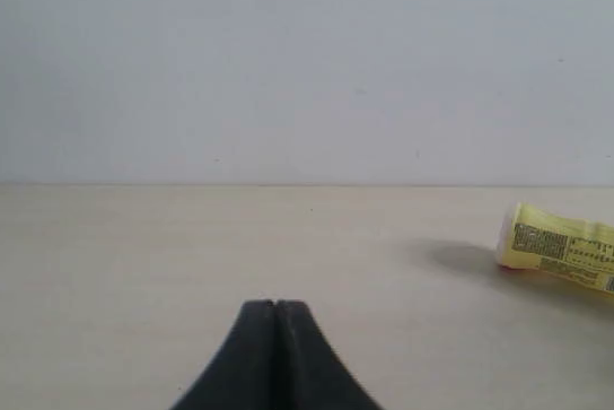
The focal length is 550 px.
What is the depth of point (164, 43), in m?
0.630
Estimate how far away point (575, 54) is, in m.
0.659
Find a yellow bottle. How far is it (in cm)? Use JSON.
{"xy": [576, 253], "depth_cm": 51.0}
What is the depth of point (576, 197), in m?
0.711
